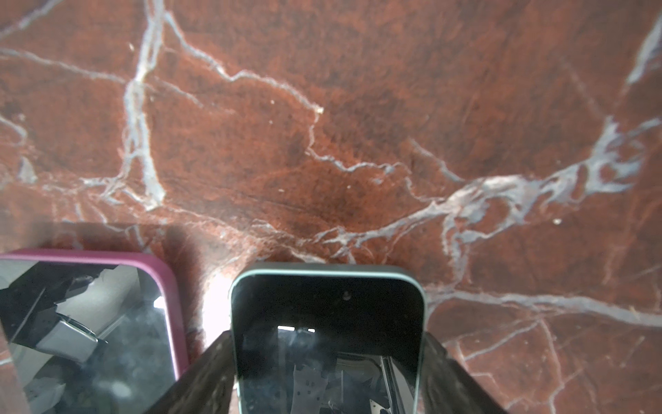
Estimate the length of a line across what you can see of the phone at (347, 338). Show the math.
Physical size: about 6.9 cm
Edges: (233, 338), (422, 338)
Size in pixels = 422 - 233 = 189 px
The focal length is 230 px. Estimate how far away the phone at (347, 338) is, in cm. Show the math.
Distance = focal length * physical size / size in pixels = 230 * 6.9 / 189 = 8.4 cm
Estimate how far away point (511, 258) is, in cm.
8.8
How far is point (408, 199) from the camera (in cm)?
8.5
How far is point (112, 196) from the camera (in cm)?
9.0
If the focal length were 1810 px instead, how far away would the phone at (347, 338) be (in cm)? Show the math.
Distance = focal length * physical size / size in pixels = 1810 * 6.9 / 189 = 66.1 cm
